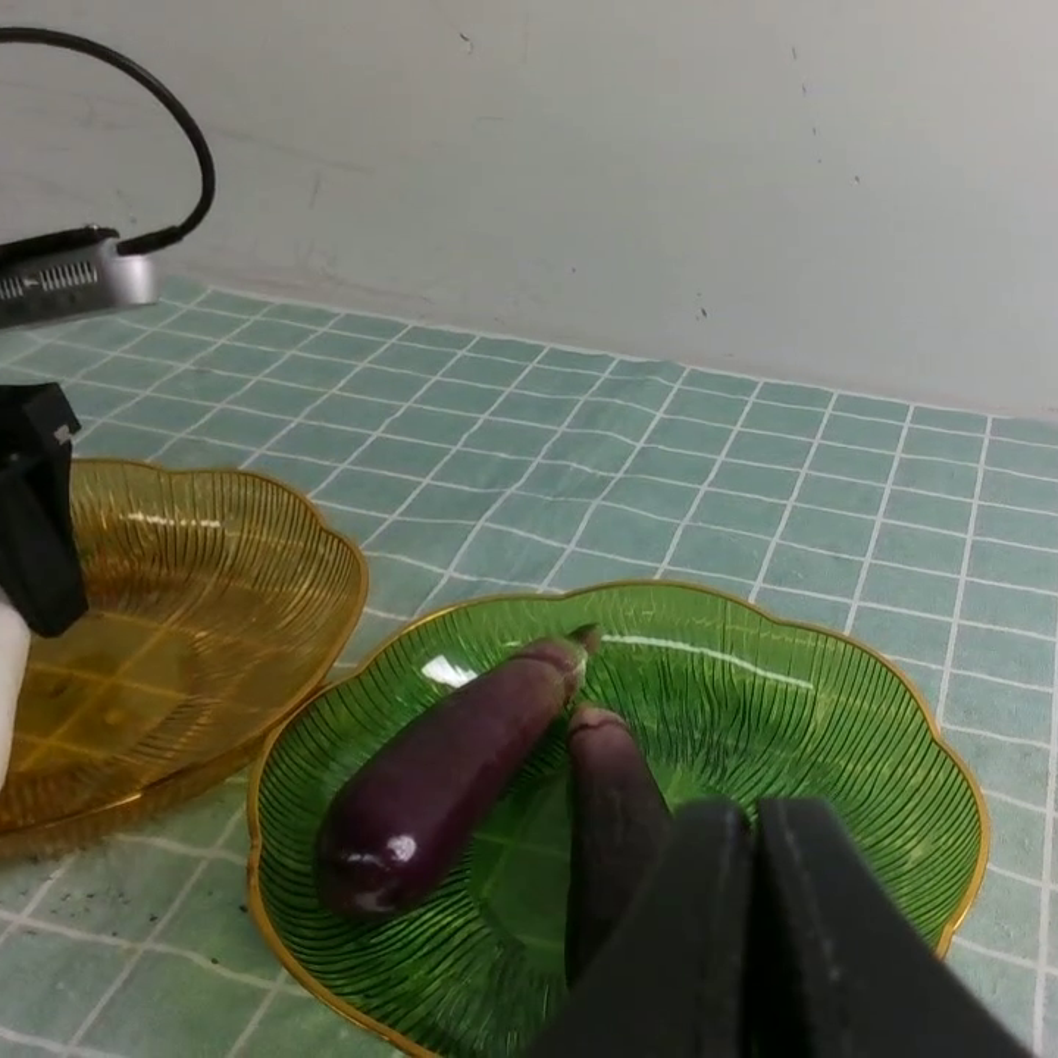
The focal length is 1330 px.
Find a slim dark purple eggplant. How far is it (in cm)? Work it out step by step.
Location: (410, 805)
Edges: (404, 727), (500, 795)
Span in the image = sqrt((500 - 404)^2 + (795 - 727)^2) = 118 px
Real span ≈ 4.1 cm
Depth = focal length * real span / span in the image = 1330 * 4.1 / 118 = 46.2 cm
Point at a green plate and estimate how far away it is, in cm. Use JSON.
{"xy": [770, 710], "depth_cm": 54.2}
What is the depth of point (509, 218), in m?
0.835
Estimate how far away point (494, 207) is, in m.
0.833
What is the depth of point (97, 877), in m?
0.462
